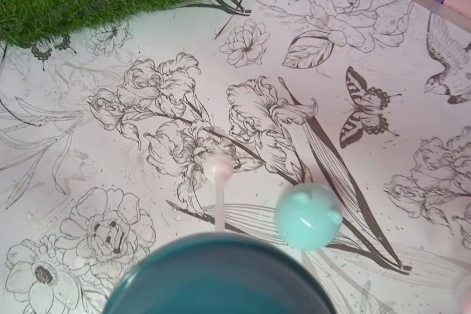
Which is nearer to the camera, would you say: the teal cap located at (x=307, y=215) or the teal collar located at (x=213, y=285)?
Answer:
The teal collar
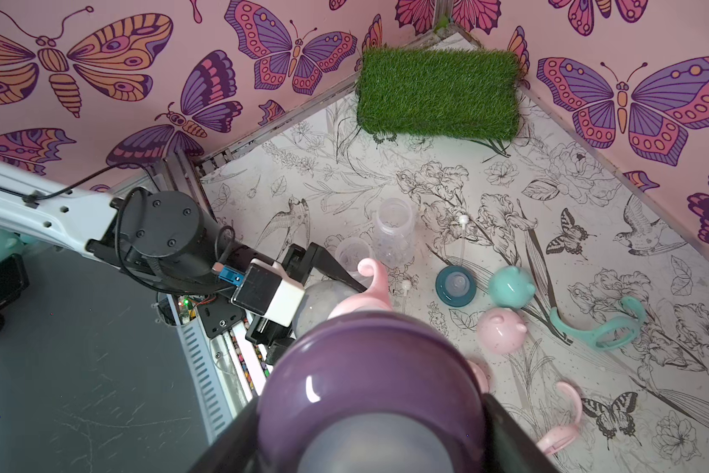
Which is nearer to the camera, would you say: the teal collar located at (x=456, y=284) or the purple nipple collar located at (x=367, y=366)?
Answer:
The purple nipple collar
